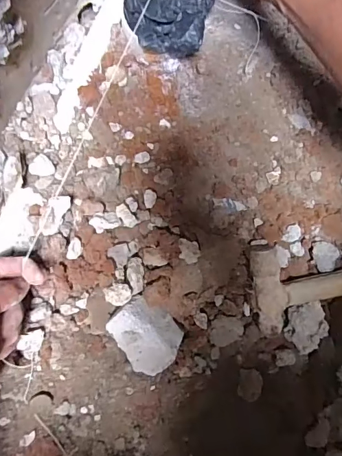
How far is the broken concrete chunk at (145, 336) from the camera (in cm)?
41.3
